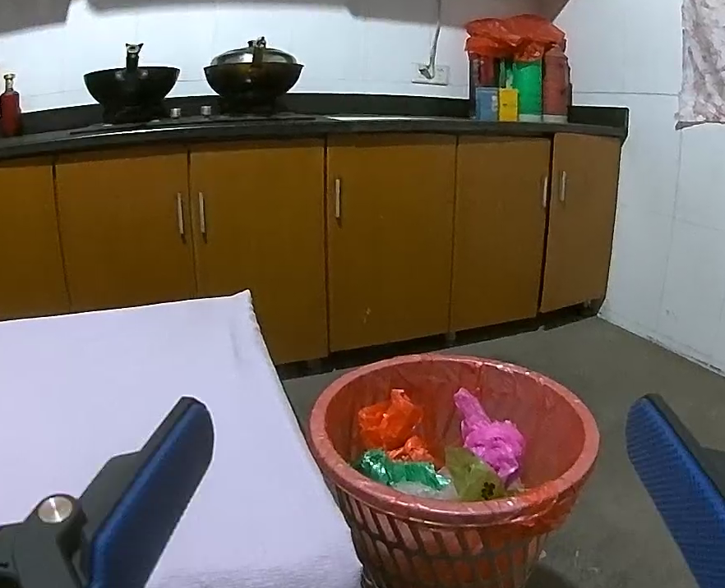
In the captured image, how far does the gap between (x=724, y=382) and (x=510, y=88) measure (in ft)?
4.463

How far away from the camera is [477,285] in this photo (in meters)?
1.637

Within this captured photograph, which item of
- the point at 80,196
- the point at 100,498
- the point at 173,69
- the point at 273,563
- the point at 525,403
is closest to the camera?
the point at 100,498

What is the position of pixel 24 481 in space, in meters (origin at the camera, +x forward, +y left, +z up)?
(0.349, 0.302, -0.168)

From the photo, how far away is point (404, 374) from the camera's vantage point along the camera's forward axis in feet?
1.913

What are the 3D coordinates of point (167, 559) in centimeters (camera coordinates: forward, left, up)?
(30.0, 14.1, -18.6)

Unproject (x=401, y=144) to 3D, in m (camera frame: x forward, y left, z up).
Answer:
(1.399, -0.108, 0.427)

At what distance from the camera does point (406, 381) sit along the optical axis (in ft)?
1.924

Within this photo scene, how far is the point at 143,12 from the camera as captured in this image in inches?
58.38

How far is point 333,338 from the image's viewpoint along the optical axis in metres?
1.520

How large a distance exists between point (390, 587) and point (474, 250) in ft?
4.204

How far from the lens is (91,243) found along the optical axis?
46.85 inches

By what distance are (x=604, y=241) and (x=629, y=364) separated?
0.517 m

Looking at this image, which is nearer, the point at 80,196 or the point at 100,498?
the point at 100,498

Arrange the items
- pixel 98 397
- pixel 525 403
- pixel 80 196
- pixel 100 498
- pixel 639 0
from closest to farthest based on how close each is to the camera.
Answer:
pixel 100 498 < pixel 98 397 < pixel 525 403 < pixel 80 196 < pixel 639 0

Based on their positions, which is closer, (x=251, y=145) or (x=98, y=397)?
(x=98, y=397)

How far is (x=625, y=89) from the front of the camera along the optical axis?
5.260 feet

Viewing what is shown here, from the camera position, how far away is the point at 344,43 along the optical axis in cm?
176.9

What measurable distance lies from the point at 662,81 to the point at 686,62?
0.143 m

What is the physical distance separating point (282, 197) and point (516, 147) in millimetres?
767

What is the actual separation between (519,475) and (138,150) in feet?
3.721

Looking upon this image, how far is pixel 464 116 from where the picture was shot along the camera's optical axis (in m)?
2.015
